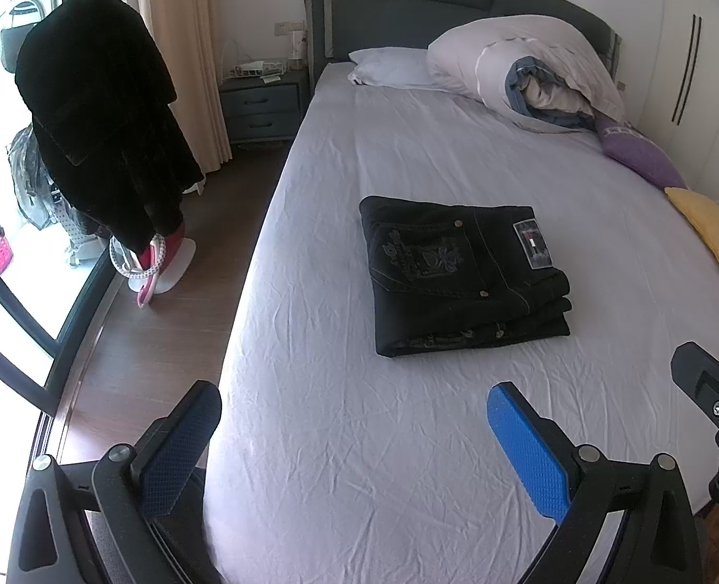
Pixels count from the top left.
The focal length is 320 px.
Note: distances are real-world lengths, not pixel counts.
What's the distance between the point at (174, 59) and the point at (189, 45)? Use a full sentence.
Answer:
In the real scene, the point at (174, 59) and the point at (189, 45) are separated by 156 mm, point to point.
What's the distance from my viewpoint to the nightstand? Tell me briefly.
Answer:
The depth of the nightstand is 1528 mm.
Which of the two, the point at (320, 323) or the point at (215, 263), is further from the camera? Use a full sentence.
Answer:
Measured from the camera, the farther of the point at (320, 323) and the point at (215, 263) is the point at (215, 263).
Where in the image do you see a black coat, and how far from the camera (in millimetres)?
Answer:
(102, 127), 536 mm
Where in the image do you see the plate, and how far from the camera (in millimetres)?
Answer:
No plate in view, so I can't say.
